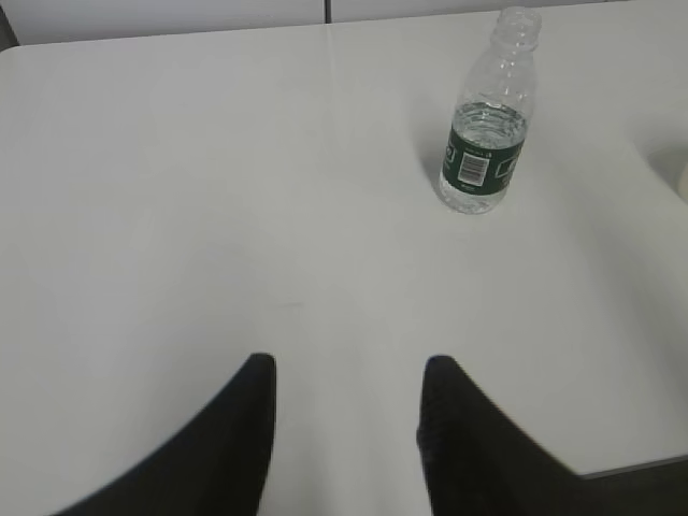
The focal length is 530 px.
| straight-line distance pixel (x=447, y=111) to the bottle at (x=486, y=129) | 6.8 in |
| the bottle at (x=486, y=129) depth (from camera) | 15.2 in |
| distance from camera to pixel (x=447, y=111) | 21.7 in |
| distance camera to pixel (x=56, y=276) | 16.5 in |
